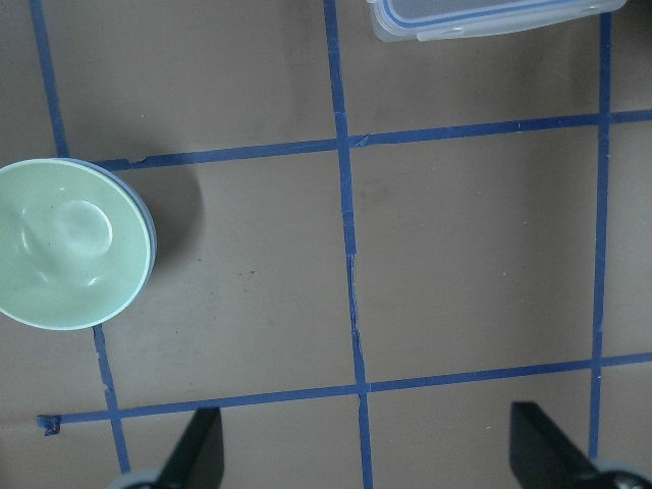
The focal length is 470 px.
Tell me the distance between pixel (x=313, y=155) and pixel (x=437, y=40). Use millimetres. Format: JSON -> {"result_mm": 144}
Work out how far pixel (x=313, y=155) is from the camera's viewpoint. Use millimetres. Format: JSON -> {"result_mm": 422}
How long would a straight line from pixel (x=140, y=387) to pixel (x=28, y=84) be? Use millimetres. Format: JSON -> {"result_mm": 292}
